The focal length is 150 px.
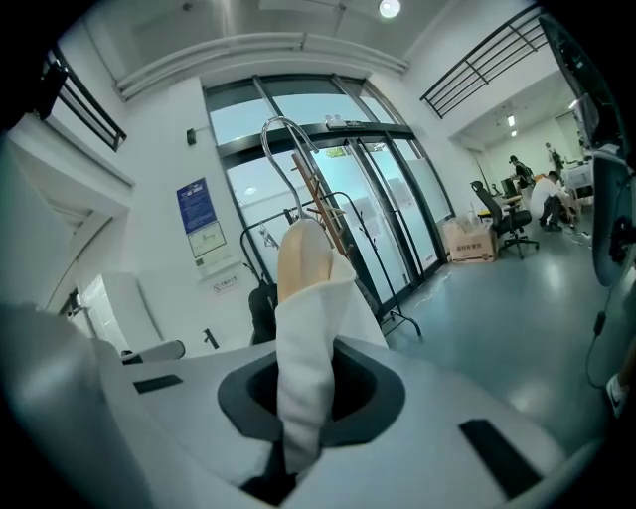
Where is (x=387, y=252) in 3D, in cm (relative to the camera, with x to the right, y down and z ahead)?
(90.1, -7.9, 185.2)

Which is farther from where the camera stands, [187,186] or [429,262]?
[429,262]

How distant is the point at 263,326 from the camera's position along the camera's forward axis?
0.922 metres

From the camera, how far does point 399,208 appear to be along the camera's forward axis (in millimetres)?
1926

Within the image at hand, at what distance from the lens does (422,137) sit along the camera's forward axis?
221.1cm

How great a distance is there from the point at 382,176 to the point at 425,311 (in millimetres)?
1837

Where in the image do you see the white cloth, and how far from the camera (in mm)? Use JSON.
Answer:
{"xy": [306, 368], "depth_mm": 76}

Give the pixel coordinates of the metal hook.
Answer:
(265,141)

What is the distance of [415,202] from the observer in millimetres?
2108

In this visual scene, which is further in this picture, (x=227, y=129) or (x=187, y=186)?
(x=227, y=129)

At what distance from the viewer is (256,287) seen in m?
1.123

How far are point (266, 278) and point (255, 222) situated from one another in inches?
23.90

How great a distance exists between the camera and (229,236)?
3.566ft

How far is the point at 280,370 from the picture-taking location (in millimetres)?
75

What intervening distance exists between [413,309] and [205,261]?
7.144ft

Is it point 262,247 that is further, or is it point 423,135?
point 423,135

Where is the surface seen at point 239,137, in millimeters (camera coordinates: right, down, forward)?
(-945, -1461, 1408)

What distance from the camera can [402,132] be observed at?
7.245ft

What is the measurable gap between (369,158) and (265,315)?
2334 millimetres
